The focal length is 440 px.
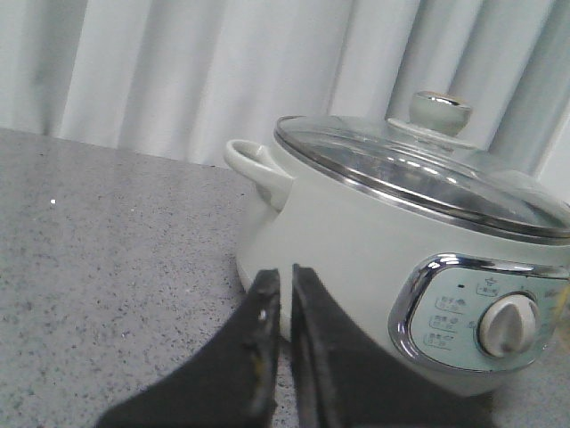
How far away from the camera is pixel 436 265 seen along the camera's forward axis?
0.826 feet

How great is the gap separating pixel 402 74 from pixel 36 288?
603mm

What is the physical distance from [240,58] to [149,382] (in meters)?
0.471

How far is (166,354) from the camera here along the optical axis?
0.947ft

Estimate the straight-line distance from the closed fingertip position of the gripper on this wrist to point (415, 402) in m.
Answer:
0.063

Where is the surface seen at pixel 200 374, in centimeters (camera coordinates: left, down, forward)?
(1.2, 2.6, 6.4)

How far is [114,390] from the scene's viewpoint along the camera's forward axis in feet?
0.825

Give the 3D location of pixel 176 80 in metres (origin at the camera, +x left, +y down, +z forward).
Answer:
(0.154, -0.163, 0.622)

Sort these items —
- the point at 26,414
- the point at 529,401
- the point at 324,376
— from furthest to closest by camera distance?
the point at 529,401 > the point at 26,414 > the point at 324,376

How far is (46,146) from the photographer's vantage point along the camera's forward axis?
566 millimetres

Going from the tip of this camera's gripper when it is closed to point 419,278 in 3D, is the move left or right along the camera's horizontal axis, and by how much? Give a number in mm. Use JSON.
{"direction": "right", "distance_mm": 77}

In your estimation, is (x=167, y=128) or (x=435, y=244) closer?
(x=435, y=244)

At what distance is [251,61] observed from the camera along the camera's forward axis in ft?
2.050

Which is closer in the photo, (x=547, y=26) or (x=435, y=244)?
(x=435, y=244)

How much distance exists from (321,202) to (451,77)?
53.4 cm

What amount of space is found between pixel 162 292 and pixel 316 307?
11.25 inches

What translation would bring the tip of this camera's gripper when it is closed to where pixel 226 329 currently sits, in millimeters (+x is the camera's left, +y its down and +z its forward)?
(10, -9, -36)

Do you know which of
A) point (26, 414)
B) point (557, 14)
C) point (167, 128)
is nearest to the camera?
point (26, 414)

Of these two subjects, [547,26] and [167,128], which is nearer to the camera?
[167,128]

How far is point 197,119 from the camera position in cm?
65.7

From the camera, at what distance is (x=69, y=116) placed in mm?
597

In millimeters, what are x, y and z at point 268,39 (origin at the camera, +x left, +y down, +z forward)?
(24, -218, 615)

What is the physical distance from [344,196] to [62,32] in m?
0.482

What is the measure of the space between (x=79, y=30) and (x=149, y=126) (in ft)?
0.479

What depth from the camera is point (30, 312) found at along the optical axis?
0.946 ft

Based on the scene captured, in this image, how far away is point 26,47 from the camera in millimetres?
552

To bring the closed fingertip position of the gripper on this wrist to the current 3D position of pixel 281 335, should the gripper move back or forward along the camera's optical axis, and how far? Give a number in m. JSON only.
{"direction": "back", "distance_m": 0.018}
